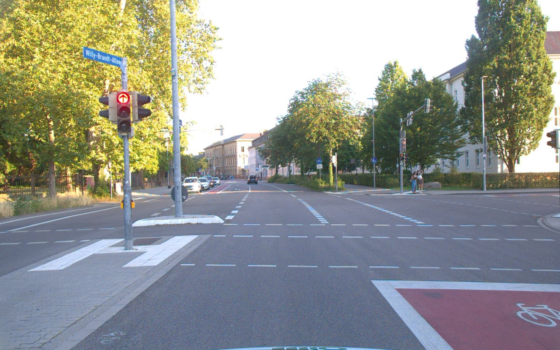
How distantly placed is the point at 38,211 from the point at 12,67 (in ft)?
26.0

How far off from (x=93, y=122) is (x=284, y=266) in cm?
2513

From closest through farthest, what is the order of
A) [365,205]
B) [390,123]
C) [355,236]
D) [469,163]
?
[355,236] < [365,205] < [390,123] < [469,163]

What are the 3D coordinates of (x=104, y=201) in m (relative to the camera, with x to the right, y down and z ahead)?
(-13.64, 2.09, 35.65)

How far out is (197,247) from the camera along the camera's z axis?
32.9ft

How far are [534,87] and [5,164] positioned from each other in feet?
183

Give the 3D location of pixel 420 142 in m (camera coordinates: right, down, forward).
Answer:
(12.90, -2.73, 44.82)

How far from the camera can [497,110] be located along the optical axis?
40.4m

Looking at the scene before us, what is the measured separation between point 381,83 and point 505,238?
4499cm

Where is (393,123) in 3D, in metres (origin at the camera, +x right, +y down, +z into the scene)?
(11.06, -4.68, 47.73)

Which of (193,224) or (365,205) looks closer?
(193,224)

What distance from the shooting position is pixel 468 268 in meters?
7.89

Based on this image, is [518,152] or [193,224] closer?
[193,224]

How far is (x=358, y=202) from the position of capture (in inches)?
1025

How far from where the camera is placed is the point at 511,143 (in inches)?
1665

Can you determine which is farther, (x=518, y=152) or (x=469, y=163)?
(x=469, y=163)

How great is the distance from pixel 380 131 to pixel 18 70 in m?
33.8

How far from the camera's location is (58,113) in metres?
28.6

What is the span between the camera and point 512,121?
38.9 metres

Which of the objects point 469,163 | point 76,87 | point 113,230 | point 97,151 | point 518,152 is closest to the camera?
point 113,230

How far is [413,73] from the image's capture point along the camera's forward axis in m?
48.3

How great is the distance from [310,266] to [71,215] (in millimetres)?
16942

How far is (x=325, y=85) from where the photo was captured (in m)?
43.1
